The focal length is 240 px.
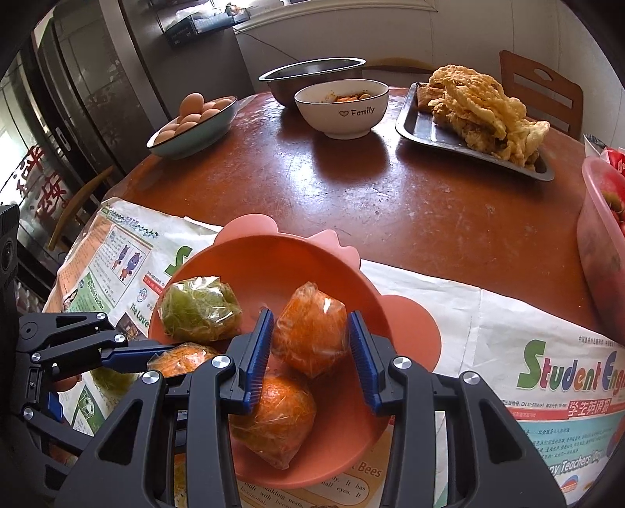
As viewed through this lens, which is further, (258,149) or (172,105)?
(172,105)

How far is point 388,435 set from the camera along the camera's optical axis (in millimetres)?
94

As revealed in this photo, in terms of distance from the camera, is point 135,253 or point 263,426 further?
point 135,253

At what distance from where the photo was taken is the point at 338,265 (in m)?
0.132

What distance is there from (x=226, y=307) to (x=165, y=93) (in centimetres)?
87.5

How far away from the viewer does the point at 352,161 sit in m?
0.233

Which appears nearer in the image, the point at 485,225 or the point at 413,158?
the point at 485,225

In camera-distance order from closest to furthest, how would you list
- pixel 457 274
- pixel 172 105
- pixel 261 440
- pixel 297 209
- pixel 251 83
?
pixel 261 440, pixel 457 274, pixel 297 209, pixel 172 105, pixel 251 83

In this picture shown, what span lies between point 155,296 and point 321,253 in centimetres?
14.9

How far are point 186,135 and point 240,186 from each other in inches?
6.35

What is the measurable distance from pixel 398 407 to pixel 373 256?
0.113 metres

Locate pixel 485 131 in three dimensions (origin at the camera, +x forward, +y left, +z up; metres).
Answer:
(0.191, -0.202, 0.145)

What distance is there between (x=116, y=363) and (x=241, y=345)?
0.085 m

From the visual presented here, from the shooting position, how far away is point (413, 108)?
10.70 inches

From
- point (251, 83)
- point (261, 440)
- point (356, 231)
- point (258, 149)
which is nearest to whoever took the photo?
point (261, 440)

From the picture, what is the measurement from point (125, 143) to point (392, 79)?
1180 mm

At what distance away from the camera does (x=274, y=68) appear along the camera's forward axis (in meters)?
0.874

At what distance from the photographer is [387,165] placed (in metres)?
0.221

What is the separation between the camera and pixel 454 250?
0.495 ft

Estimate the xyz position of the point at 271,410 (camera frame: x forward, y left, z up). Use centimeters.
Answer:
(8.0, 1.5, -6.0)

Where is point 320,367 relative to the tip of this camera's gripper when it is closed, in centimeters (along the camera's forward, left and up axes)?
(-3.2, -0.3, -1.1)

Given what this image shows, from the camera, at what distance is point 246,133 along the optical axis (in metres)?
0.340

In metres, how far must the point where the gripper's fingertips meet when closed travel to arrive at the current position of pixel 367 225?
0.090

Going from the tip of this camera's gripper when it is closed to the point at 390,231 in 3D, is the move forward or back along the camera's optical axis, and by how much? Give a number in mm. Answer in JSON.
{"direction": "forward", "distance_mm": 43}

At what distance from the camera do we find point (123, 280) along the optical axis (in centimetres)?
20.1

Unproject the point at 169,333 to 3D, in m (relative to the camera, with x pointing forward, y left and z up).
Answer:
(0.118, 0.082, -0.044)

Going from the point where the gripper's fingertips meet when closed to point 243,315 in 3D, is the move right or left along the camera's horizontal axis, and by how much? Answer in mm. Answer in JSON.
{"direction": "left", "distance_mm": 44}
